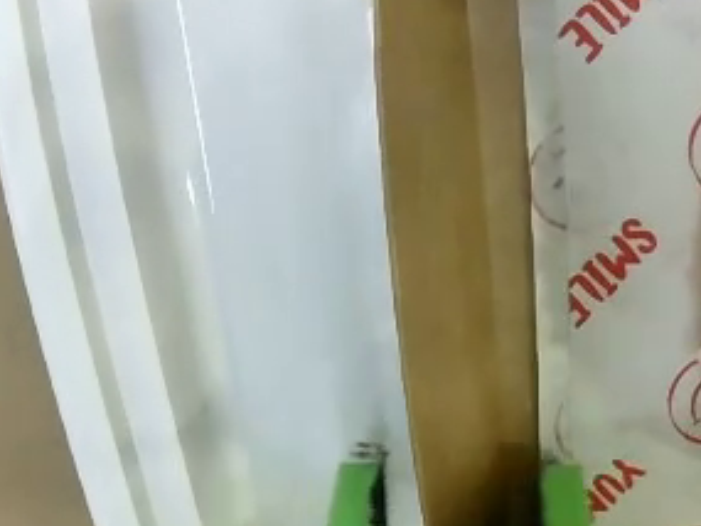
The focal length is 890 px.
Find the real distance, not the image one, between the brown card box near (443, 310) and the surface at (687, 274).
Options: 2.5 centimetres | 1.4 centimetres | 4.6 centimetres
4.6 centimetres
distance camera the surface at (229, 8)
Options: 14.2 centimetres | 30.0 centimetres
14.2 centimetres
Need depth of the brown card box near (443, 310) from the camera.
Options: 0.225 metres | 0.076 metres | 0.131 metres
0.131 metres
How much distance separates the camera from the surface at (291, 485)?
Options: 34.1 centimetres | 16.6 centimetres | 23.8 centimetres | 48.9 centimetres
16.6 centimetres
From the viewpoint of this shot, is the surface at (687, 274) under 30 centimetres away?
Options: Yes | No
Yes
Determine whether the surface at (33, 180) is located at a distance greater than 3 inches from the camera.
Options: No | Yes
Yes
